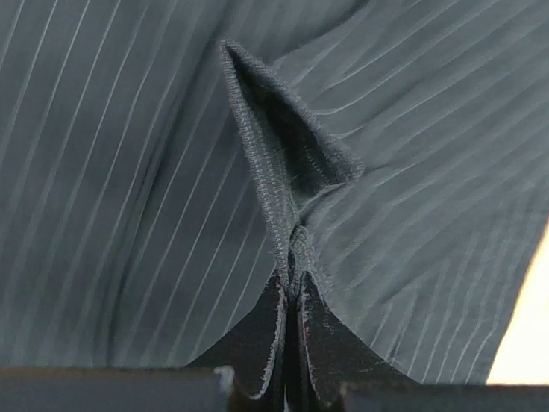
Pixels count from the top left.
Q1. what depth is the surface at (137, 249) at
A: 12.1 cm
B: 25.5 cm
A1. B

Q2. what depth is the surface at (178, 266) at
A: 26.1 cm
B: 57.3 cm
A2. A

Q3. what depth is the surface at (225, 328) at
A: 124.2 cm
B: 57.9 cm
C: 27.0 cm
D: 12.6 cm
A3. C

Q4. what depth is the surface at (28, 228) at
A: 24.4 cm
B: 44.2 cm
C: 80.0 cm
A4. A

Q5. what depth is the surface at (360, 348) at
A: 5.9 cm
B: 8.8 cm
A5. B

